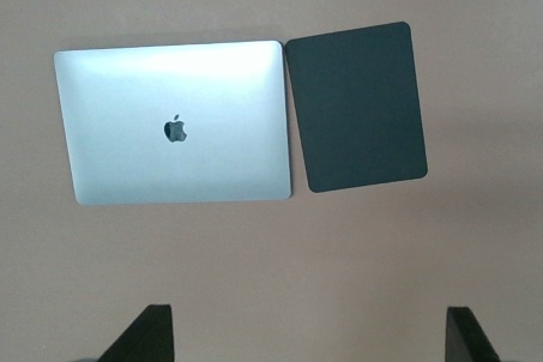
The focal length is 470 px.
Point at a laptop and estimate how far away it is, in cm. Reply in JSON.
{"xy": [168, 122], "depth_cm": 62.5}
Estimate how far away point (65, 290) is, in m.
0.683
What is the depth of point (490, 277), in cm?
66.1
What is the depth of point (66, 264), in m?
0.675
